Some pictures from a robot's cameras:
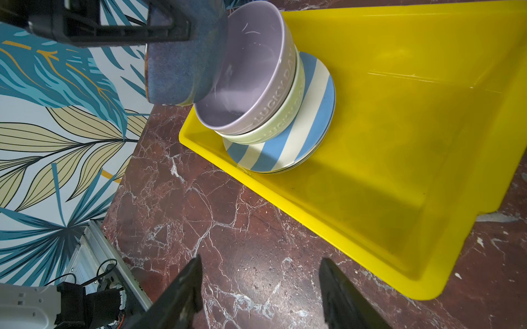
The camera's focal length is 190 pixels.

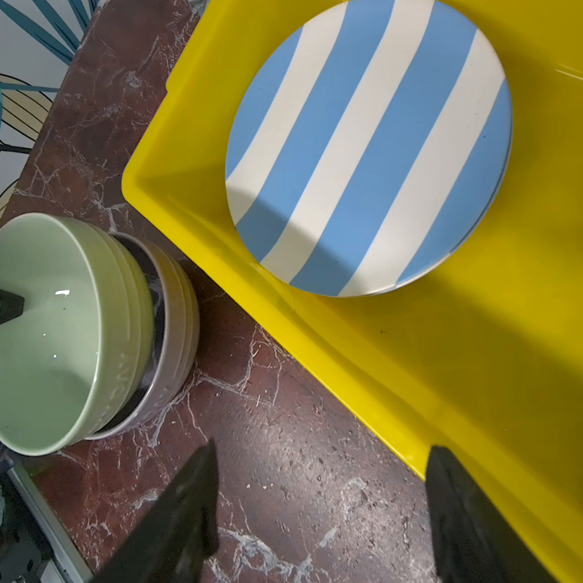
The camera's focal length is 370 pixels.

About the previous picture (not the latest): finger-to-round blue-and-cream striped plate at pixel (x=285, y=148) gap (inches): 8.0
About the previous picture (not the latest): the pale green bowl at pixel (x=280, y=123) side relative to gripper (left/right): right
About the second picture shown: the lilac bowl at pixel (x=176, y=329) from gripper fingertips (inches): 8.7
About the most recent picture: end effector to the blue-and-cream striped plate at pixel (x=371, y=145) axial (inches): 7.7
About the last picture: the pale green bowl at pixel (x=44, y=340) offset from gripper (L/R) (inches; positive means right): -9.0
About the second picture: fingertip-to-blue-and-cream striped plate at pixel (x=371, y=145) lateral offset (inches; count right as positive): 1.6
